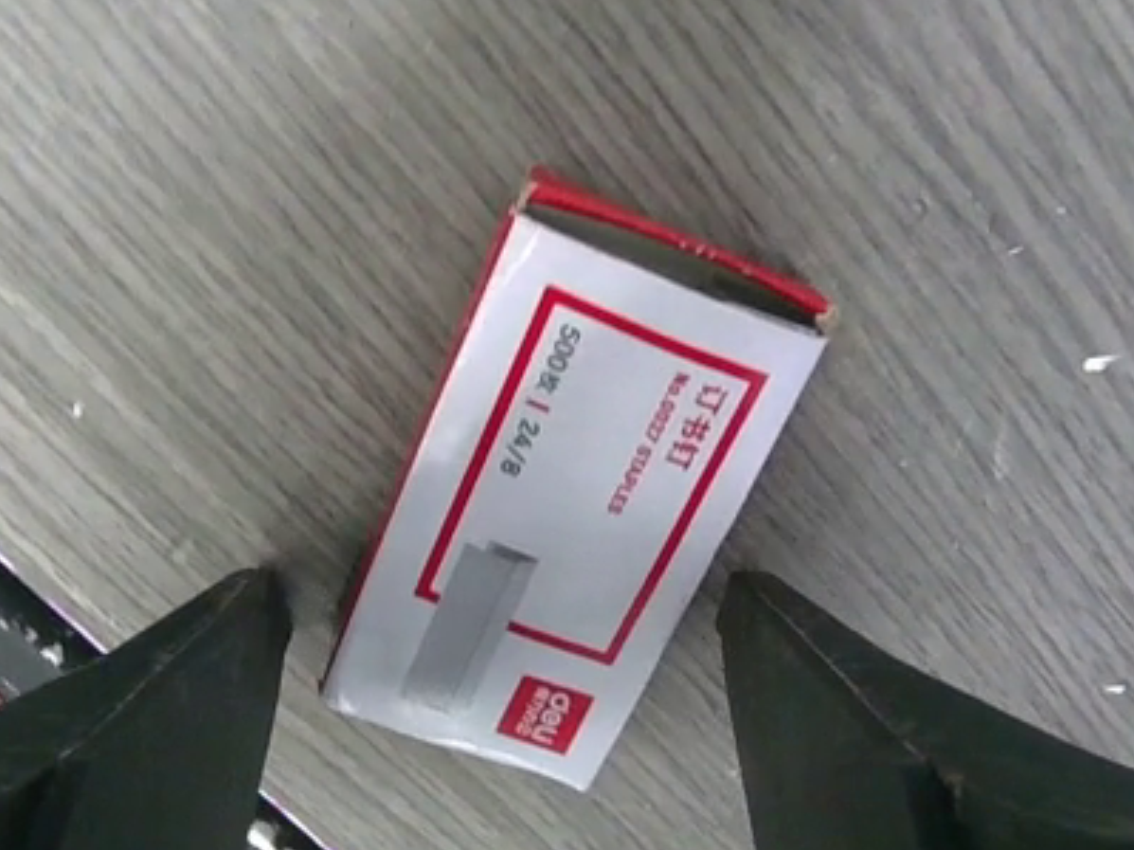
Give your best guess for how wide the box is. Close to 3.9 cm.
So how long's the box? Somewhere around 7.2 cm.
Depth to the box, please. Estimated at 12.7 cm.
